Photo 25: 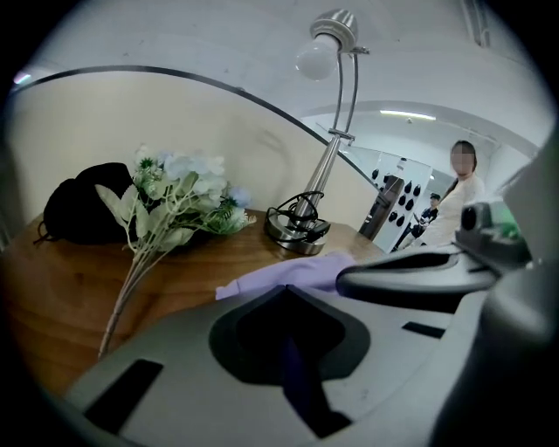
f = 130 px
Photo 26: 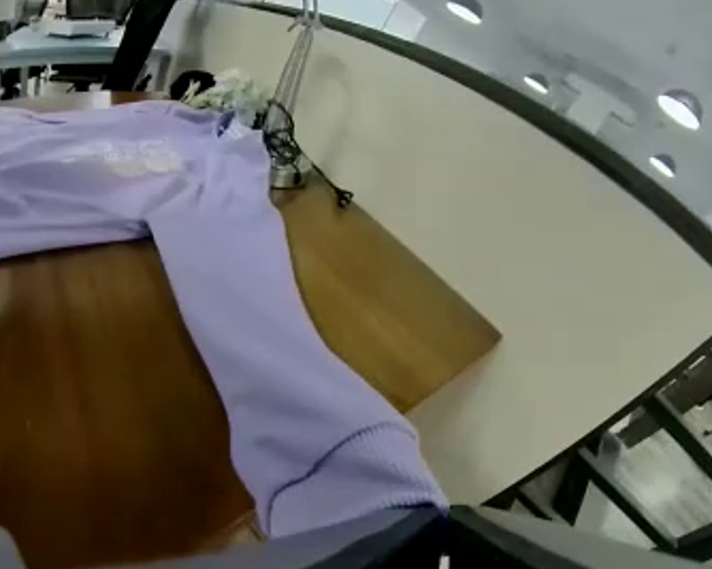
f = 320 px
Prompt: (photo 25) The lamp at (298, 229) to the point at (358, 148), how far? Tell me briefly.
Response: Just about 4171 mm.

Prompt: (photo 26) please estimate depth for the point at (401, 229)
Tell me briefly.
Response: It's roughly 522 mm from the lens.

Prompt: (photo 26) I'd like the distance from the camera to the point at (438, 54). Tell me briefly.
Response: Depth: 470 mm.

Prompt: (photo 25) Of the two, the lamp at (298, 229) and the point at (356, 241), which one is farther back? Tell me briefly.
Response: The point at (356, 241), by depth.

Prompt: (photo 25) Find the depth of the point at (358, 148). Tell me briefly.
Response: Somewhere near 3171 mm.

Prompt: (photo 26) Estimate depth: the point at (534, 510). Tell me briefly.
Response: About 491 mm from the camera.

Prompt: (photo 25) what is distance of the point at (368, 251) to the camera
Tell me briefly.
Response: It's about 412 mm away.

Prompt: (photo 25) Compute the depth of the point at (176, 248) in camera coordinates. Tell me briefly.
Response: That's 142 mm.

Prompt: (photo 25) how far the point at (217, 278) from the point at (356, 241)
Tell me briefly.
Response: 488 mm

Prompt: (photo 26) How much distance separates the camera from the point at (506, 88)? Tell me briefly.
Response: That's 397 mm.

